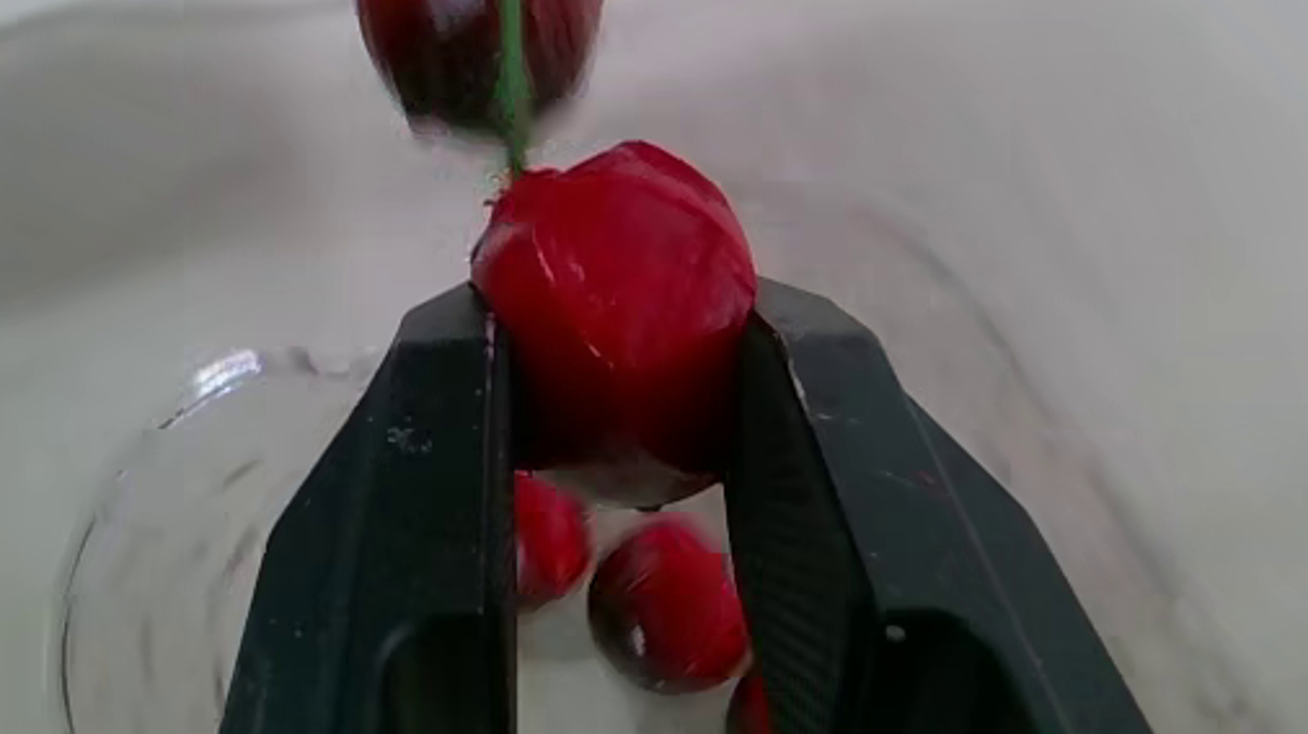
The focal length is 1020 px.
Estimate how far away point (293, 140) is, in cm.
26.4
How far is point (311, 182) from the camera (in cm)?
25.7
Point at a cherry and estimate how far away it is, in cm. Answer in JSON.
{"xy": [665, 616], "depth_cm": 18.3}
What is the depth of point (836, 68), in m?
0.254
